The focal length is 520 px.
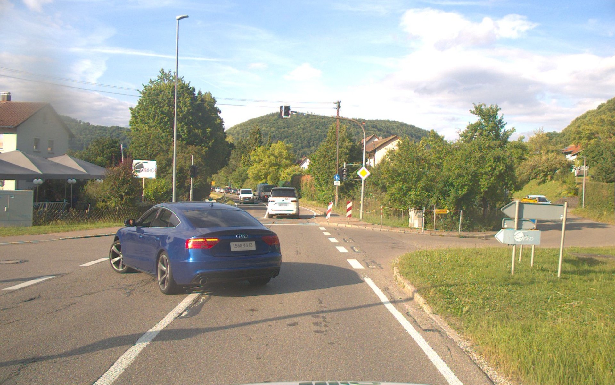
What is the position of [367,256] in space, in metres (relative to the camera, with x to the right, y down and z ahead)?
(1.41, 1.64, 13.21)

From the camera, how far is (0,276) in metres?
10.4

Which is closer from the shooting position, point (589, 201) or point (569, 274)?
point (569, 274)

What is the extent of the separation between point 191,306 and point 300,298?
160 cm

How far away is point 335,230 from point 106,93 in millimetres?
28855

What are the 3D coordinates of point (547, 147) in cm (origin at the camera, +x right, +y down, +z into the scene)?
(3563, -602, 7831)

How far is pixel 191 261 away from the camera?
24.2 feet

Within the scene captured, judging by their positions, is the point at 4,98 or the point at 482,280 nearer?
the point at 482,280

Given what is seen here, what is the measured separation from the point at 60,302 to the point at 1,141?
1859 inches

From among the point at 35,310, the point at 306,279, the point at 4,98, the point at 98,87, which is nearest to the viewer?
the point at 35,310

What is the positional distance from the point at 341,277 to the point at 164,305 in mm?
3684

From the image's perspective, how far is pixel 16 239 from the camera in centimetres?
1856

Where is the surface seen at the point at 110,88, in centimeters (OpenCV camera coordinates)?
(-1697, -807, 4346)

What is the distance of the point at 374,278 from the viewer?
9797mm

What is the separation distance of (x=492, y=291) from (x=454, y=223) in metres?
19.6

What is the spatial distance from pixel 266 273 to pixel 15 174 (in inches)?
901

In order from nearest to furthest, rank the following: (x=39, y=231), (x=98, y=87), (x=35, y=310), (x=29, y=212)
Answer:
(x=35, y=310)
(x=39, y=231)
(x=29, y=212)
(x=98, y=87)

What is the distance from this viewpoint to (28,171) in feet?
89.6

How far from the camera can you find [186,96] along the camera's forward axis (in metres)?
68.4

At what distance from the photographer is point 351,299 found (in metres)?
7.85

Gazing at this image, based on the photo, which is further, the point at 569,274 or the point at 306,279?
the point at 569,274

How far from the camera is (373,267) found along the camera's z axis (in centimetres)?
1129

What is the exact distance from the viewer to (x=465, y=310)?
6945mm
